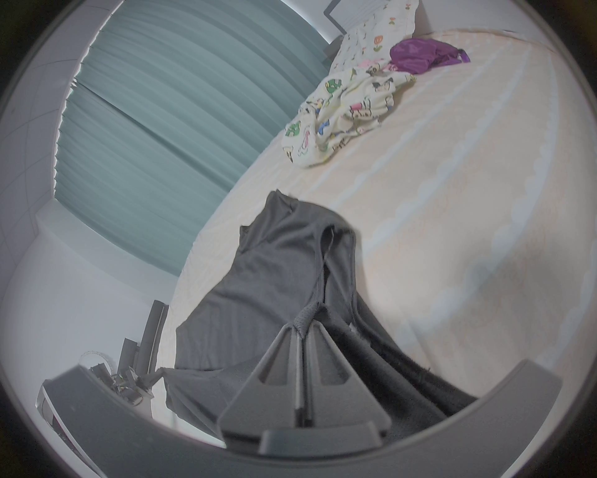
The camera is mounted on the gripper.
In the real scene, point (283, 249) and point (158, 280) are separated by 2.636 m, point to point.
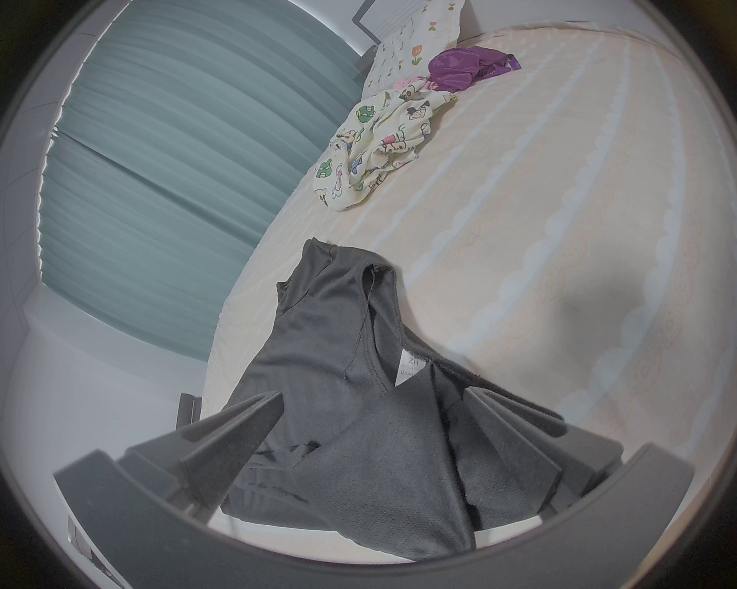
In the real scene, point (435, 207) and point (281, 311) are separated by 0.291 m, point to point.
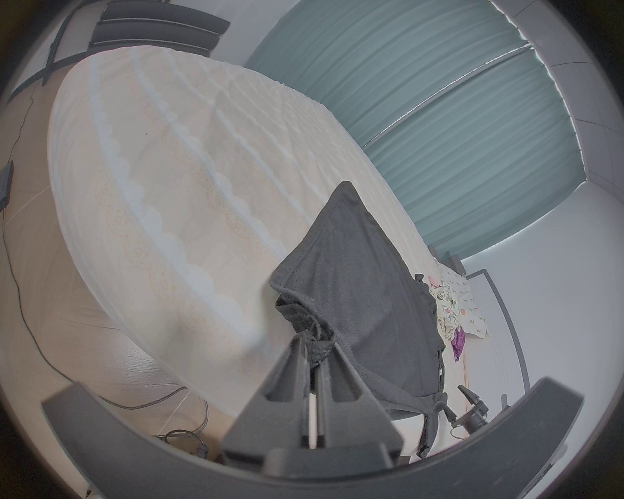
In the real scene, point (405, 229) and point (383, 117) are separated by 1.156 m, point to point.
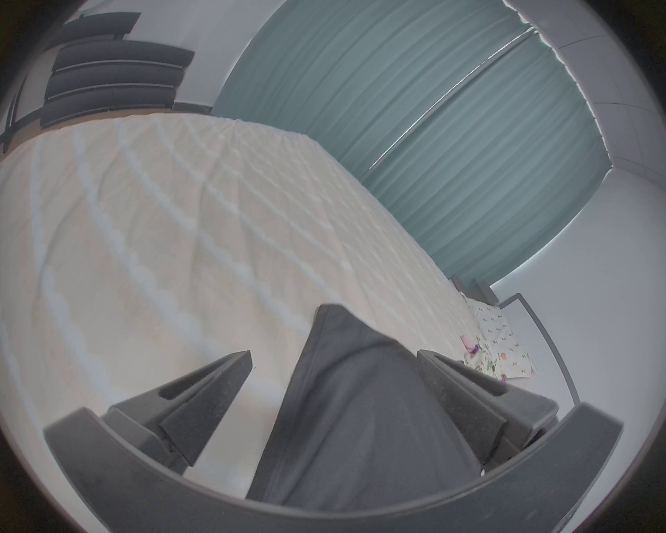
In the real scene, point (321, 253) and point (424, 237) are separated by 1.454 m, point to point.
